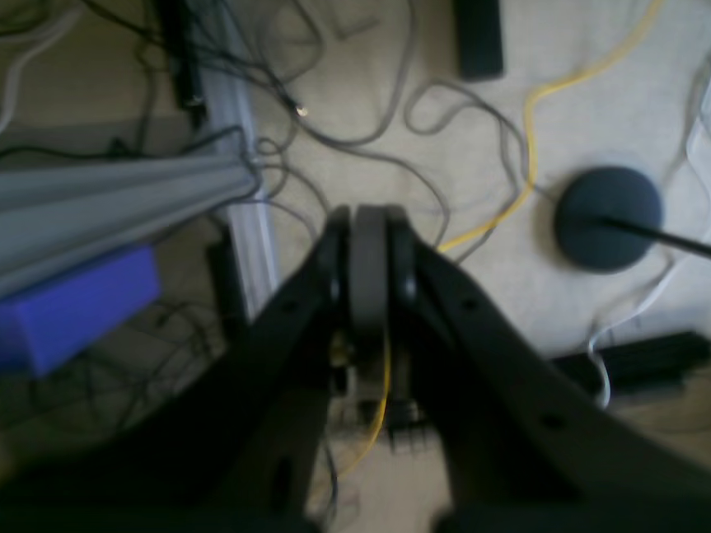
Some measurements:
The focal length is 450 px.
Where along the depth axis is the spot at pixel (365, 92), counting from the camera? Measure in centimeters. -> The camera is 38.0 centimeters from the spot at pixel (365, 92).
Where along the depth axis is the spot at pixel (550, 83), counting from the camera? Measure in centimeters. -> The camera is 36.7 centimeters from the spot at pixel (550, 83).
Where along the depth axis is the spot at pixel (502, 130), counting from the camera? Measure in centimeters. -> The camera is 38.2 centimeters from the spot at pixel (502, 130).
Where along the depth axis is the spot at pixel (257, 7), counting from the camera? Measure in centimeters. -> The camera is 36.0 centimeters from the spot at pixel (257, 7).
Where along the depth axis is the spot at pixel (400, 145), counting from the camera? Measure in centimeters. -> The camera is 38.9 centimeters from the spot at pixel (400, 145).
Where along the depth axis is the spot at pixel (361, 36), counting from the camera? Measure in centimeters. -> The camera is 36.7 centimeters from the spot at pixel (361, 36).
